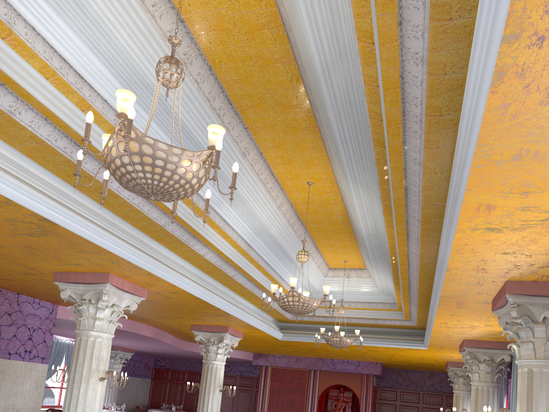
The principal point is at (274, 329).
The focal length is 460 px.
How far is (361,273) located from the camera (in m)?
11.3

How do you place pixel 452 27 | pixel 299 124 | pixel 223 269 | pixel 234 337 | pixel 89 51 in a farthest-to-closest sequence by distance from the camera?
pixel 234 337 > pixel 223 269 > pixel 299 124 > pixel 89 51 > pixel 452 27

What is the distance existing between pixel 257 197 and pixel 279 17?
119 inches

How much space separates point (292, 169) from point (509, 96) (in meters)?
4.66

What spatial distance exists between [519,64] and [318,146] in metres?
4.18

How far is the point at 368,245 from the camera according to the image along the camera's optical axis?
8.17m

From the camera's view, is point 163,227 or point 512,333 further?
point 163,227

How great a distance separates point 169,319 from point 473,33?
9520 millimetres

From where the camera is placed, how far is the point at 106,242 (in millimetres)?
5627

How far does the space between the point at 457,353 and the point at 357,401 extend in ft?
19.9

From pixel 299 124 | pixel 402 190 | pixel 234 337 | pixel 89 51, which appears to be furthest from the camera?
pixel 234 337

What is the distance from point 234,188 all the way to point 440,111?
1633mm

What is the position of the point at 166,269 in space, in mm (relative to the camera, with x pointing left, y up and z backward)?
(1624, 909, -6902)

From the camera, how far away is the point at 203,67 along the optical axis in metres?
4.68

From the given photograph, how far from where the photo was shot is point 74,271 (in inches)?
279

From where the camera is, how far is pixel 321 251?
33.8 ft

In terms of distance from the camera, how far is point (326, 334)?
12.8m

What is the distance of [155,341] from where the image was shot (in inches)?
558

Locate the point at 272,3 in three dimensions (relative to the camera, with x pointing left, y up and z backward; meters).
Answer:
(0.02, 2.77, -3.91)

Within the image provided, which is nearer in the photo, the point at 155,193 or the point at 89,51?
the point at 155,193

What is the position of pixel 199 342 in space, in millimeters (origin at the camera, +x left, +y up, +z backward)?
(2639, -459, -16202)

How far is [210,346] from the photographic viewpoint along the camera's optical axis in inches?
457

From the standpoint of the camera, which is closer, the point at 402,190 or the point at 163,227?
the point at 402,190
